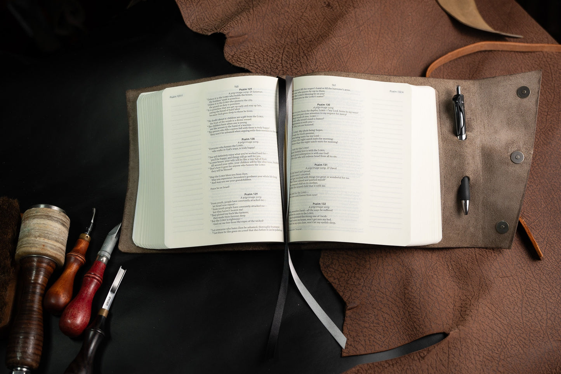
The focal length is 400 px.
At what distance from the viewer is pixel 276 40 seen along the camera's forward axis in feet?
2.52

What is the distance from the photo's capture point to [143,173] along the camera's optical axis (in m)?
0.67

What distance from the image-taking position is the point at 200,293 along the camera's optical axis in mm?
643

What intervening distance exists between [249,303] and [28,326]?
12.5 inches

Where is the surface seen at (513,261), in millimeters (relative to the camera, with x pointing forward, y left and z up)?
(658, -386, -123)

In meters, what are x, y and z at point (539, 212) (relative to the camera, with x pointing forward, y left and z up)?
(0.69, -0.45, -0.04)

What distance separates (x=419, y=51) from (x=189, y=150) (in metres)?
0.48

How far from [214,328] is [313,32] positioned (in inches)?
22.5

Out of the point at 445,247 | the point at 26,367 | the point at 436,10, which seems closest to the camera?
the point at 26,367

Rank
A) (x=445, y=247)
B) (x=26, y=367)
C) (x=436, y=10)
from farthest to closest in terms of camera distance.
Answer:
(x=436, y=10), (x=445, y=247), (x=26, y=367)

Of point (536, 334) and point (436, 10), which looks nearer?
point (536, 334)

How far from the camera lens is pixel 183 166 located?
648 millimetres

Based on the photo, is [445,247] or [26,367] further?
[445,247]

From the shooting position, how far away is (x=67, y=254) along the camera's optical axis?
0.64m

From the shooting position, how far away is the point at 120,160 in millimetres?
737

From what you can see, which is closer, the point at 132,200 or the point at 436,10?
the point at 132,200

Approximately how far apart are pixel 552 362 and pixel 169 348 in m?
0.58

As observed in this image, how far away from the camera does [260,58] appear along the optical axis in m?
0.75

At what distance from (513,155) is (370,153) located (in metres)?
0.24

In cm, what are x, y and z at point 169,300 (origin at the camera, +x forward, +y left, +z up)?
(64, 18, -18)

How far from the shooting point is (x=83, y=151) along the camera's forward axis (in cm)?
74

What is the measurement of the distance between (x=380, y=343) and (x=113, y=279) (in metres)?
0.44

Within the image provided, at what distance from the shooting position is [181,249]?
0.65m
